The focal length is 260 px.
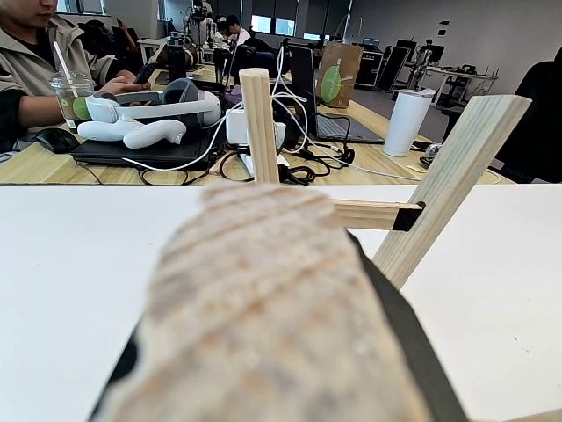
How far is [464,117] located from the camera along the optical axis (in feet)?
0.49

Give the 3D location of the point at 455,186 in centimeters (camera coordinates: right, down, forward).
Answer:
(10.1, -1.8, 15.2)

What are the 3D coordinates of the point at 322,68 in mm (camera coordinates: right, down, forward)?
(219, -747, 1335)

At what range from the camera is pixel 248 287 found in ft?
0.21

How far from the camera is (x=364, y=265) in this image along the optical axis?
0.07m

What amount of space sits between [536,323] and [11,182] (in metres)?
0.78

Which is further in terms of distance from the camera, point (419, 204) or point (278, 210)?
point (419, 204)

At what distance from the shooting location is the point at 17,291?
27.1 cm

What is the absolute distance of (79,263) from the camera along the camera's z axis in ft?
1.01

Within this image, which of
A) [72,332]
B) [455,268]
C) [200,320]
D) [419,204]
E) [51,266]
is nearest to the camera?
[200,320]

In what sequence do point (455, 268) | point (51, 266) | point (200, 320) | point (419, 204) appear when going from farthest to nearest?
point (455, 268) → point (51, 266) → point (419, 204) → point (200, 320)

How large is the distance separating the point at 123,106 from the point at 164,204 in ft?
0.97

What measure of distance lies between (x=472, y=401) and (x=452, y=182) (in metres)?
0.21

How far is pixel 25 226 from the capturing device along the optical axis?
349 millimetres

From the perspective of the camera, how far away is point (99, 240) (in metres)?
0.34

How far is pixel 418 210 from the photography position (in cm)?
17.0

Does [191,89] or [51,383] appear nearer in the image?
[51,383]

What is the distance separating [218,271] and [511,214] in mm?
639

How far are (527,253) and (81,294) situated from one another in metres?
0.61

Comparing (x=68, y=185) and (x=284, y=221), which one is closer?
(x=284, y=221)

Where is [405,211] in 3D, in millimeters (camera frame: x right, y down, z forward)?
(80, -4, 169)

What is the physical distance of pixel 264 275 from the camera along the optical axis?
0.222 ft

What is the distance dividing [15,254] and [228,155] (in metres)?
0.40
